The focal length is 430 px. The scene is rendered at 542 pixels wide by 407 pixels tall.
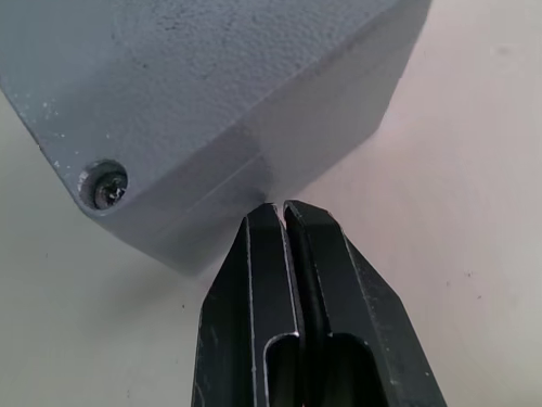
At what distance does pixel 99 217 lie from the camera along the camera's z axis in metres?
0.063

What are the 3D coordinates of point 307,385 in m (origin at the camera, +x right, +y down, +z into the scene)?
(0.006, 0.028, 0.066)

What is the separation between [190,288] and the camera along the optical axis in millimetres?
121

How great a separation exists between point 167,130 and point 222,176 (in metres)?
0.015

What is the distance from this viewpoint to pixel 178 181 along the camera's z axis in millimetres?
68

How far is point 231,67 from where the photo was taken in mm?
67

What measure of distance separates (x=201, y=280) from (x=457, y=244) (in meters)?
0.072

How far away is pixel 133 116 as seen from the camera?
2.63 inches

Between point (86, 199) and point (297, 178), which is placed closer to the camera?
point (86, 199)

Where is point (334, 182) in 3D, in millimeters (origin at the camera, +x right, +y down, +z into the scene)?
(18, -6, 121)

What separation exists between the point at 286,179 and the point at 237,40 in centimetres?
4.0

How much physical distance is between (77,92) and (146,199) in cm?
2.2

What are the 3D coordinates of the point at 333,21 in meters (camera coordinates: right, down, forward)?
(0.010, -0.029, 0.068)

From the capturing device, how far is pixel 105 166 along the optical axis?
0.064m

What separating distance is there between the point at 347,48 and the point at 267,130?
0.019m

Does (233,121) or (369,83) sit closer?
(233,121)

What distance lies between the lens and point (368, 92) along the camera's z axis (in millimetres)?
93

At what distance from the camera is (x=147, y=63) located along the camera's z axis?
69 mm

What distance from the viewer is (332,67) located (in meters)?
0.072

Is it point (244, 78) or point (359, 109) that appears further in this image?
point (359, 109)
